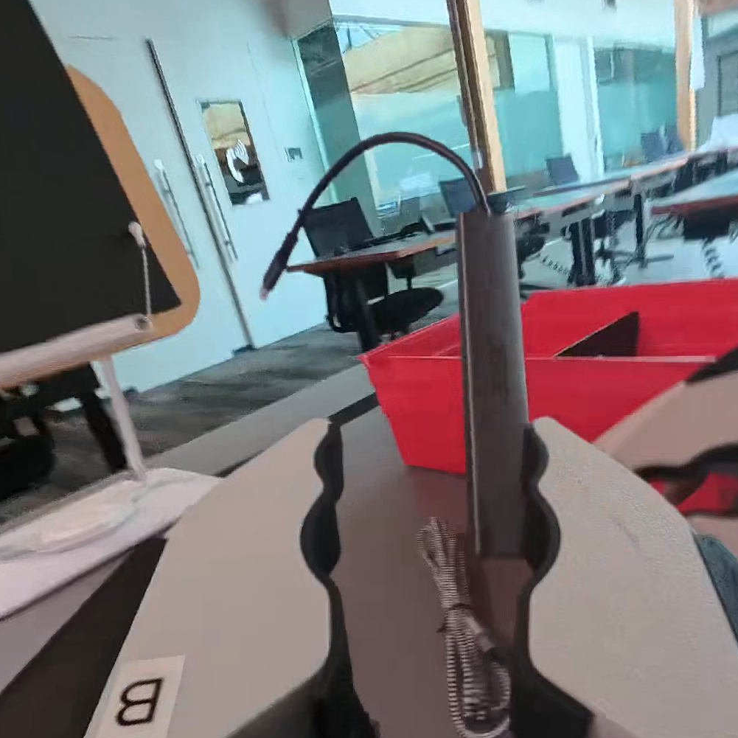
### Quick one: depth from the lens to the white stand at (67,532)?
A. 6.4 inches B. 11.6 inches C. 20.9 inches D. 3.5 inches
C. 20.9 inches

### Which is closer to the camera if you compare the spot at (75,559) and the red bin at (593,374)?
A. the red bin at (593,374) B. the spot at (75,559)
A. the red bin at (593,374)

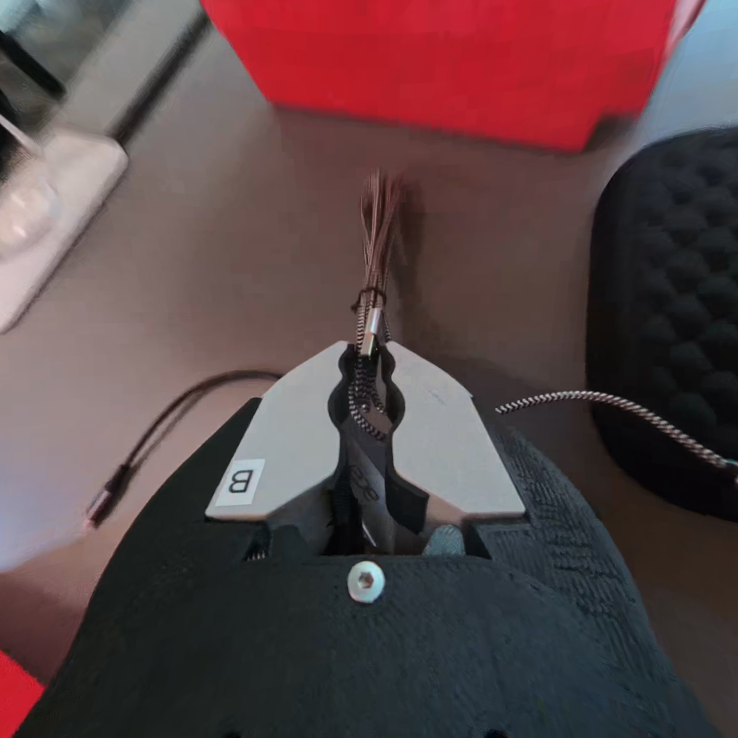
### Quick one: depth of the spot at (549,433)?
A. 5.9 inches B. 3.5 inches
A. 5.9 inches

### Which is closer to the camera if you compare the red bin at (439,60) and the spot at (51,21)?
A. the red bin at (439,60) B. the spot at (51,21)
A. the red bin at (439,60)

